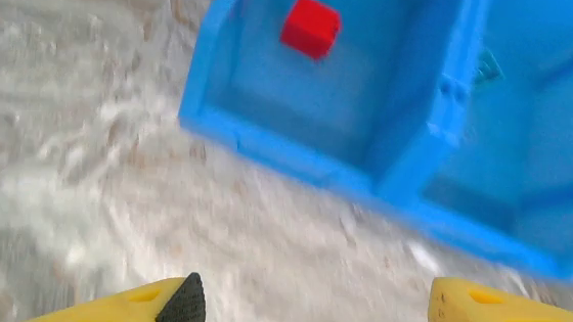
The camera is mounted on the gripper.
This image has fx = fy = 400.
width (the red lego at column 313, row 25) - 4.2 centimetres.
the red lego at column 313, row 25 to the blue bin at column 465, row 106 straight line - 14.5 centimetres.
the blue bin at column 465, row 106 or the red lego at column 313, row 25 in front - The blue bin.
